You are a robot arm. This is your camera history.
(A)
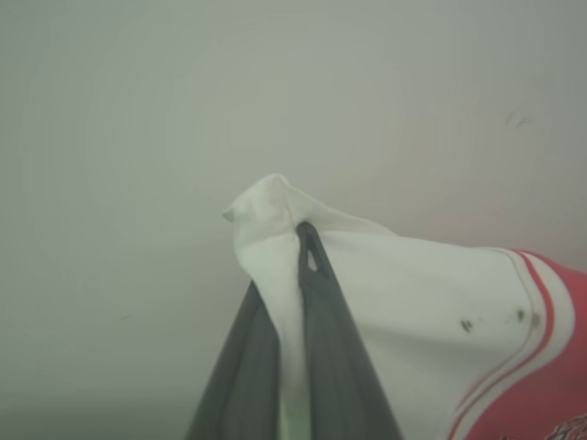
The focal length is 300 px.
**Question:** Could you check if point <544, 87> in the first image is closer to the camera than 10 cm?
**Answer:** no

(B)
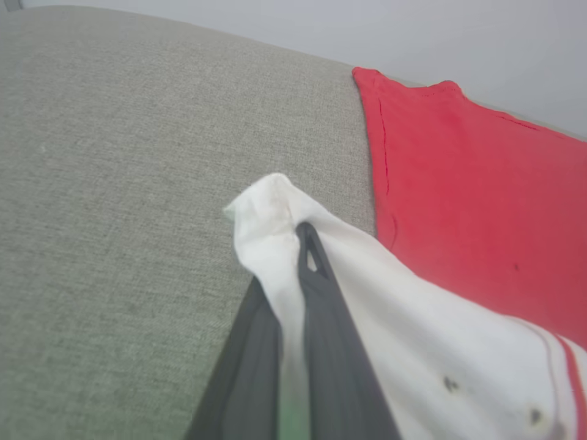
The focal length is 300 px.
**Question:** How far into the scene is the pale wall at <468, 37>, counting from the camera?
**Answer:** 43.9 cm

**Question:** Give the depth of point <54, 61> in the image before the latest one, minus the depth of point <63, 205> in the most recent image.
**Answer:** 7.6 cm

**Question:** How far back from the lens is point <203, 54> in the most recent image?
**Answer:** 26.8 cm

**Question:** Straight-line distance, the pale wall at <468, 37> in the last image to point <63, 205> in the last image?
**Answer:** 55.7 cm

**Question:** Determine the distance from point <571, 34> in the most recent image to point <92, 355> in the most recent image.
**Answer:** 67.1 cm

